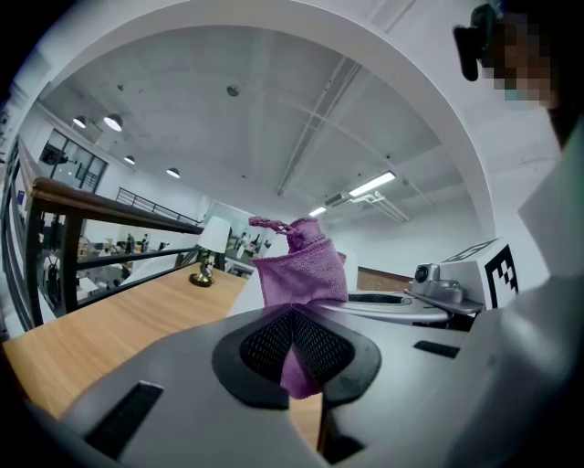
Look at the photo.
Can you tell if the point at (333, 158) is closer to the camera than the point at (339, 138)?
nope
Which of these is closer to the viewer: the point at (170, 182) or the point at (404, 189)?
the point at (404, 189)
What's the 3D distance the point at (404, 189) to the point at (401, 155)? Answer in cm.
90 cm
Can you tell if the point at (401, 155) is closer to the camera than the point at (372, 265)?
yep
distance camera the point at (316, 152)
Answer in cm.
303 cm
